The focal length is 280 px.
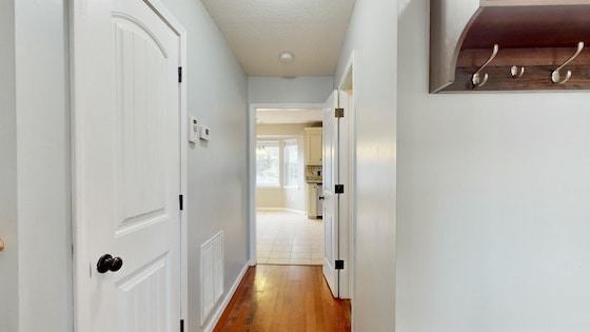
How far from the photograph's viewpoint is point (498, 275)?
1.03 meters

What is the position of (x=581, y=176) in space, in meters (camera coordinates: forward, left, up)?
(1.03, -1.07, -0.04)

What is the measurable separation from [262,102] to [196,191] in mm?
2031

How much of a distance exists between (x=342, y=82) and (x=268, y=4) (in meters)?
0.88

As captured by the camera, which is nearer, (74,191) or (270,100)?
(74,191)

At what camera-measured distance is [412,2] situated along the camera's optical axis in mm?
1045

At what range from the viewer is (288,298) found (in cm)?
264

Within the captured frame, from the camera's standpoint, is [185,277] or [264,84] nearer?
[185,277]

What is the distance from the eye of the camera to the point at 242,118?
11.0 ft

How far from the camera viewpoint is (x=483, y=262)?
103 centimetres

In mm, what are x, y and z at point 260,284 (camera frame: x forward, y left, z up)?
(3001, 374, -1293)

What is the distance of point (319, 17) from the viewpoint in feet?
7.25

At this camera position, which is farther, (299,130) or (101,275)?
(299,130)

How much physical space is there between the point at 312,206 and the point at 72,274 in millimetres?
6191

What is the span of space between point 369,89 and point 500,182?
81cm

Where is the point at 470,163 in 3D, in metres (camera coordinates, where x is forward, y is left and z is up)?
(1.04, -0.66, 0.01)

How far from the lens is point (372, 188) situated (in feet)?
4.76

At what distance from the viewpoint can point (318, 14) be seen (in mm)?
2164

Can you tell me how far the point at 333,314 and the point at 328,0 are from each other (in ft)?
8.16

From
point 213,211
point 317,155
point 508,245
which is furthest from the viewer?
point 317,155

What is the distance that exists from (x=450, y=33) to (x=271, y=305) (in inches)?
97.3

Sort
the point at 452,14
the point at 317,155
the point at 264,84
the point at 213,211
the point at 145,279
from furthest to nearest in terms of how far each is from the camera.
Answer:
the point at 317,155 → the point at 264,84 → the point at 213,211 → the point at 145,279 → the point at 452,14

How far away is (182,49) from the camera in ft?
5.40
